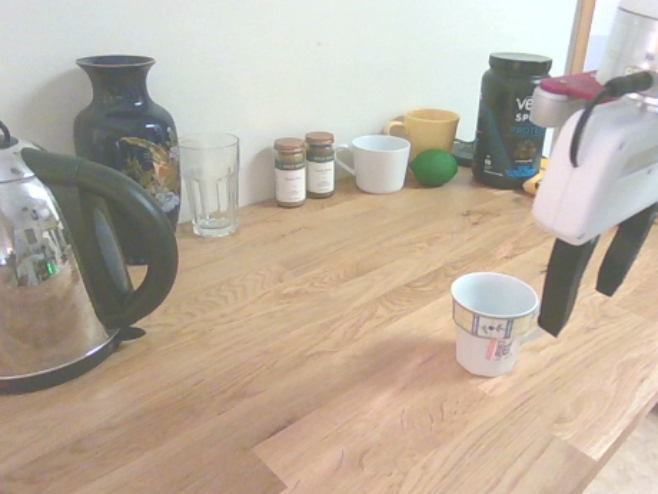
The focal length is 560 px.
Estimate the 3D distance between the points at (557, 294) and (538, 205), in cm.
9.3
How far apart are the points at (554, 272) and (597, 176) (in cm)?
10.4
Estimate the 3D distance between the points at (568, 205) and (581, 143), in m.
0.038
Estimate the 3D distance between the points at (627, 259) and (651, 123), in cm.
16.5
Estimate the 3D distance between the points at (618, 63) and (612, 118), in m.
0.056
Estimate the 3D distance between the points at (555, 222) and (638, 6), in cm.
13.7
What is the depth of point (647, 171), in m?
0.355
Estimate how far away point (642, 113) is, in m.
0.325
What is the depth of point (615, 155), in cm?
30.7
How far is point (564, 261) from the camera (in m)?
0.386
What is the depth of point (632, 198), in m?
0.359
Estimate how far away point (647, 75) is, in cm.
33.0
